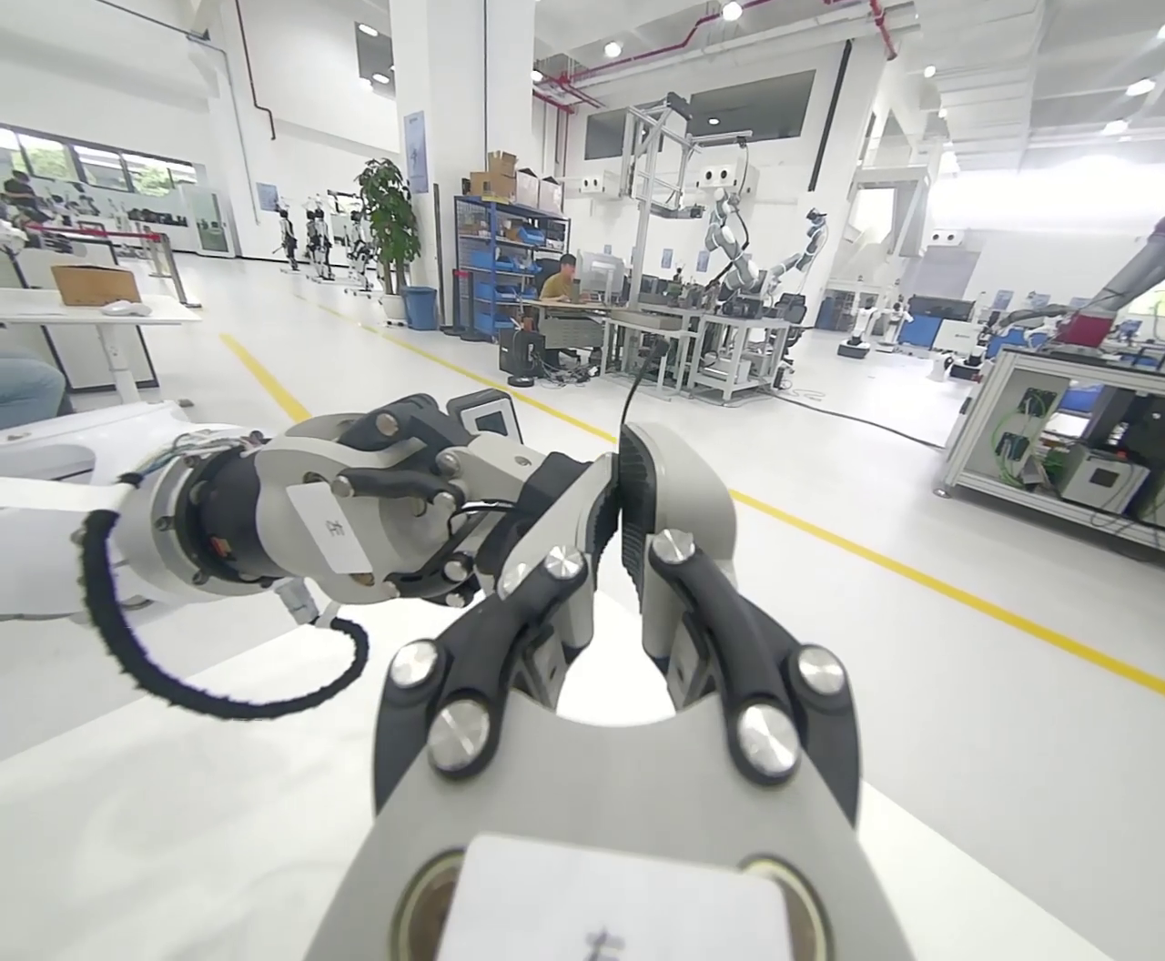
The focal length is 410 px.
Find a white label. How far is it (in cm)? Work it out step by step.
Pixel: (528, 899)
Endpoints: (454, 897), (782, 897)
Apparent size = 782 - 454 = 328 px
Real size ≈ 3.7 cm
Depth = focal length * real size / apparent size = 410 * 3.7 / 328 = 4.6 cm
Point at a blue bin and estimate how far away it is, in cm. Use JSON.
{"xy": [419, 298], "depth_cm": 498.8}
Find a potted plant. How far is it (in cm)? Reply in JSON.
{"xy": [386, 195], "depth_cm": 472.9}
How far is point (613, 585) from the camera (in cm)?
158.6
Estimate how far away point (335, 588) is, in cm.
18.3
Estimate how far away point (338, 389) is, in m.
3.079
